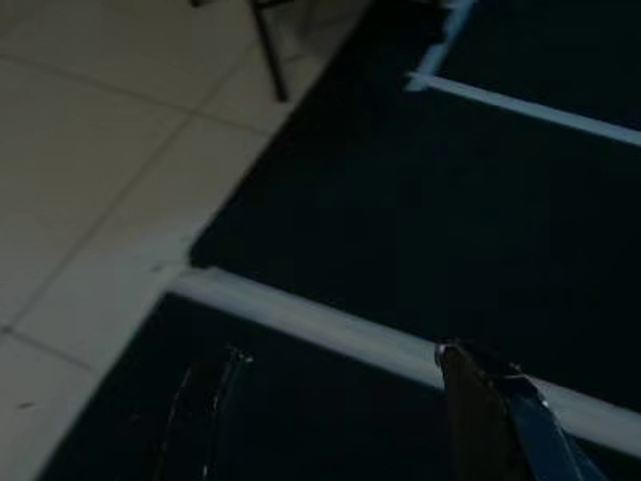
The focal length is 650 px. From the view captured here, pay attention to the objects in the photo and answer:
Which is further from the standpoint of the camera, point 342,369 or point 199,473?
point 342,369

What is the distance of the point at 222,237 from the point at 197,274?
8.1 centimetres

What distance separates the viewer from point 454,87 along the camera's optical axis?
1305 millimetres

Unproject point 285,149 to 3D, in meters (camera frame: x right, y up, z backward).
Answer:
(-0.063, 0.161, -1.179)

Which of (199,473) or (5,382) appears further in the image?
(5,382)

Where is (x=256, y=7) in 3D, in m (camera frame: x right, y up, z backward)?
(-0.117, 0.423, -1.221)

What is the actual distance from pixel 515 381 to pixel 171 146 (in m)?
1.18

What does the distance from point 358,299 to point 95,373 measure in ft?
1.26

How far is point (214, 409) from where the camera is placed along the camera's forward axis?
0.09 meters

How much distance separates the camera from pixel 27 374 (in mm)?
888

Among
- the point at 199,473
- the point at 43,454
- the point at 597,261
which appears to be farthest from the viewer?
the point at 597,261

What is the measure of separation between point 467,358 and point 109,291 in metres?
0.95

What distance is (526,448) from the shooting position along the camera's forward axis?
7.4 cm

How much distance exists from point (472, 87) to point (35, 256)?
856mm

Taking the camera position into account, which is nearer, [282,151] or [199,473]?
[199,473]

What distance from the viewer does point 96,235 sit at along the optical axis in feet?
3.48

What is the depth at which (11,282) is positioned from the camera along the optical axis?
3.263ft

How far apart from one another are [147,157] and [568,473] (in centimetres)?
118.0

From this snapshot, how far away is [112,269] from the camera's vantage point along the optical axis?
101.2cm

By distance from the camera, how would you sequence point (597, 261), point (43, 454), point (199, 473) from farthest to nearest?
1. point (597, 261)
2. point (43, 454)
3. point (199, 473)

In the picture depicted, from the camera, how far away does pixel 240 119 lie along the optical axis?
4.118ft

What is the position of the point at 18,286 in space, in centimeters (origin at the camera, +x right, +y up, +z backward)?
(-46.2, -7.1, -99.0)

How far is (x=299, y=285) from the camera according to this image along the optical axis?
970 millimetres
